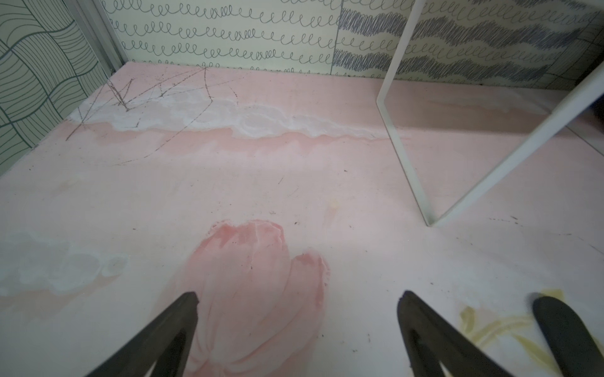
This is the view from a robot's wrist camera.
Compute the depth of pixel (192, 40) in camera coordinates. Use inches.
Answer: ~13.9 inches
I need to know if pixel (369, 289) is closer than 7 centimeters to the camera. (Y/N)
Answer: N
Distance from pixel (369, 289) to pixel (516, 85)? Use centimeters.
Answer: ~50.9 centimeters
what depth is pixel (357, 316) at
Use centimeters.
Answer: ~14.4 centimeters
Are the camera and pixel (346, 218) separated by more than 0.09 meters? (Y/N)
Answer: Y
